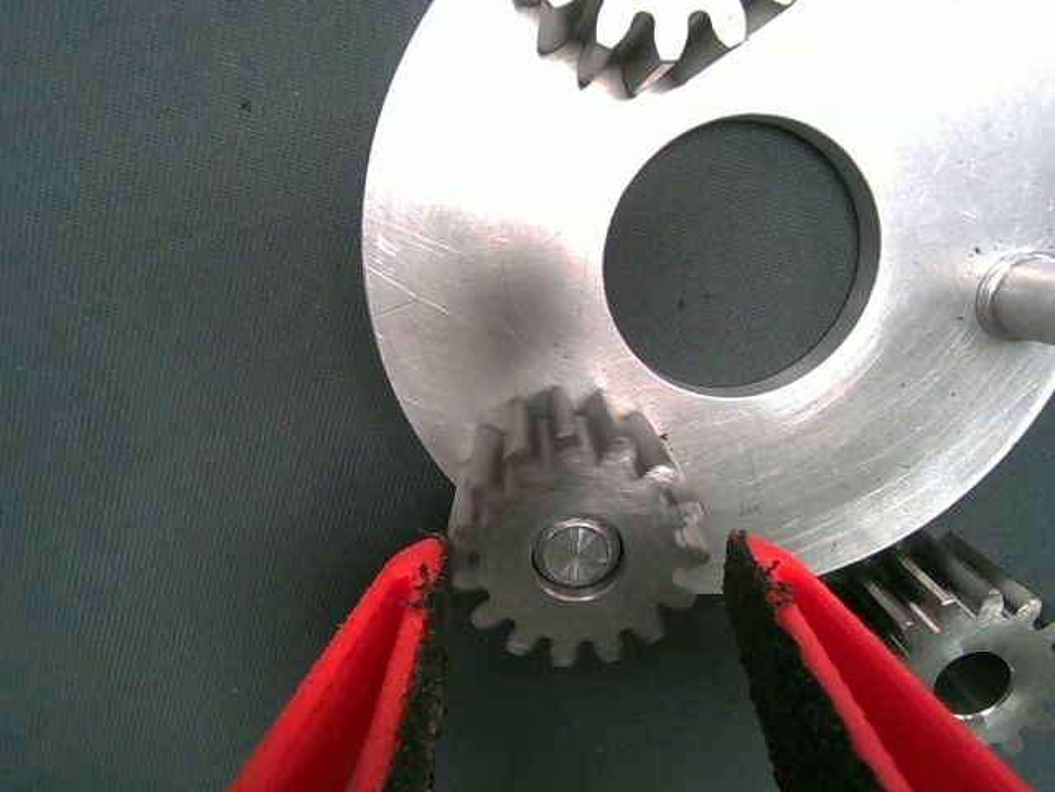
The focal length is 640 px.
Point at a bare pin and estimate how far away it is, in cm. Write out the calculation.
Location: (1022, 299)
Edge pixels: (1014, 254), (1014, 340)
Size in pixels = 340 - 254 = 86 px
Physical size ≈ 1.6 cm
Distance from the camera = focal length * physical size / size in pixels = 640 * 1.6 / 86 = 11.9 cm
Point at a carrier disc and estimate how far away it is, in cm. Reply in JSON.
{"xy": [478, 299], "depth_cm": 11.5}
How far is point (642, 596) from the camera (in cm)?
10.3
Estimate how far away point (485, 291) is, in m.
0.115
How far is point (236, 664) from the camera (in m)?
0.145
